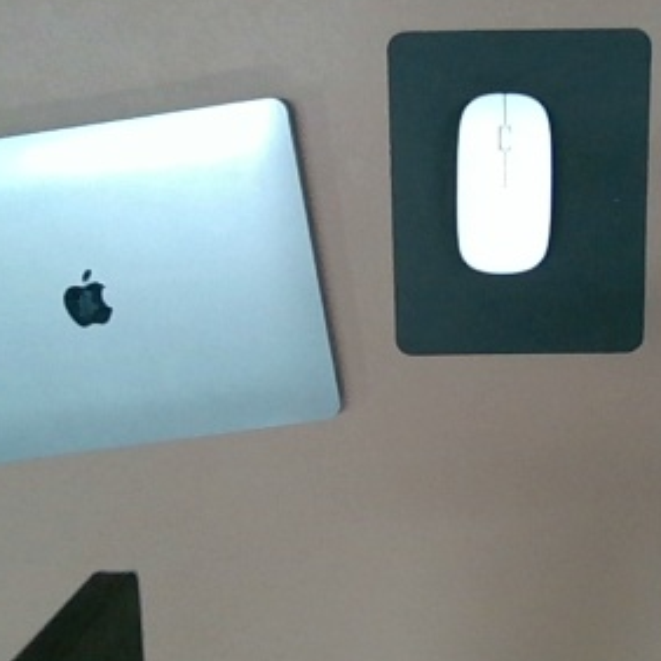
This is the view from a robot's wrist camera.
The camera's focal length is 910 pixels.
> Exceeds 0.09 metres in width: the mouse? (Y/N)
N
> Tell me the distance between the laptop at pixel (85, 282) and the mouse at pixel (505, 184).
~0.279 metres
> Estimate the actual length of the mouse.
~0.111 metres
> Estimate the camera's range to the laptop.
~0.588 metres
